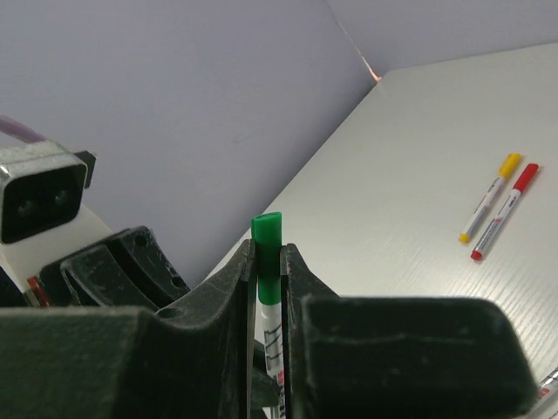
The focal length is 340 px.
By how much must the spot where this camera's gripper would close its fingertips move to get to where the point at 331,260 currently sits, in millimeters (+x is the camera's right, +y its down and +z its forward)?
(75, 67, 389)

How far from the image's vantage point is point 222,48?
721mm

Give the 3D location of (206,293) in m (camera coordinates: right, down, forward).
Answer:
(-0.021, 0.022, 0.089)

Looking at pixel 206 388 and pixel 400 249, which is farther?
pixel 400 249

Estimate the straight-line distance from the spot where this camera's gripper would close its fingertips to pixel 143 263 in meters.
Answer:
0.088

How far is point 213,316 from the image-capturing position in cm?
7.0

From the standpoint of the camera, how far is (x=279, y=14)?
29.87 inches

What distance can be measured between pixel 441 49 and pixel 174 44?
540 mm

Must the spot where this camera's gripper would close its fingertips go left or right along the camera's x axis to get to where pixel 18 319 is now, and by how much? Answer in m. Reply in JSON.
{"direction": "left", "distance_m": 0.023}

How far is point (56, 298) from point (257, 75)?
0.694 meters

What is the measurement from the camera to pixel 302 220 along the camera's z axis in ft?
2.187

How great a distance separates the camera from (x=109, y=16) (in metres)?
0.618

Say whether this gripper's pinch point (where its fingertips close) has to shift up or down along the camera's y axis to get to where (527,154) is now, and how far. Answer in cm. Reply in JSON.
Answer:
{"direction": "up", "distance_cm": 8.3}

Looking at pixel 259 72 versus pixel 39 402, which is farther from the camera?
pixel 259 72

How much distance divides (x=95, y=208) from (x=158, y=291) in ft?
1.909

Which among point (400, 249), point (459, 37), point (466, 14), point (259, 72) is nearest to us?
point (400, 249)

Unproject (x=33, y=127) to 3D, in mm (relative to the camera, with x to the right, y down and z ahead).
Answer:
(-448, -140, 602)

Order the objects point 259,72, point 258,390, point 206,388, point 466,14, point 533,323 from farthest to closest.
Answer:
point 259,72
point 466,14
point 533,323
point 258,390
point 206,388

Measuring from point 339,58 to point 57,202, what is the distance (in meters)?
0.810

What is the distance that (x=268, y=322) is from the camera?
15.8 centimetres

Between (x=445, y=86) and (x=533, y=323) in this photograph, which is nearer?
(x=533, y=323)

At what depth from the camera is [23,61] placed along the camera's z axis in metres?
0.576

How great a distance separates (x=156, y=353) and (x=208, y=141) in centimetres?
74.2

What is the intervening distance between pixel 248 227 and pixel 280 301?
0.690 metres

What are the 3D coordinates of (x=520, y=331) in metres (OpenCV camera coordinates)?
(0.216, 0.114, 0.312)

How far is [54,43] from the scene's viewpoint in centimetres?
59.0

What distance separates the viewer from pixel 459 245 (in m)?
0.409
